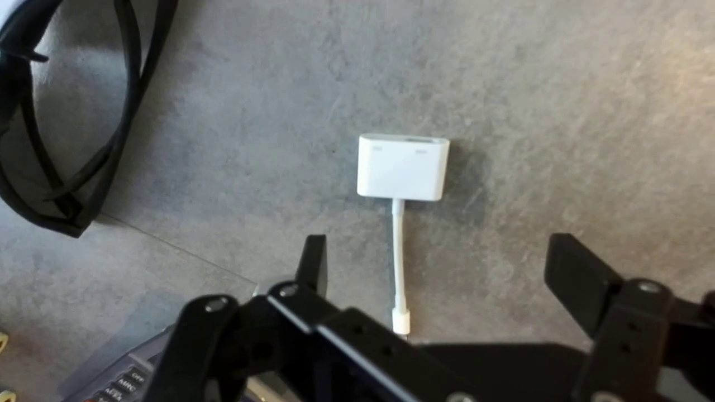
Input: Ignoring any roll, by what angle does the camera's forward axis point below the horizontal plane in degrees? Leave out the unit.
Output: 62
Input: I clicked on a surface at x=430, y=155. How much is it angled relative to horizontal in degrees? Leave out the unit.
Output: 8
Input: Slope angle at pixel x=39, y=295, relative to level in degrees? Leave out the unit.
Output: 0
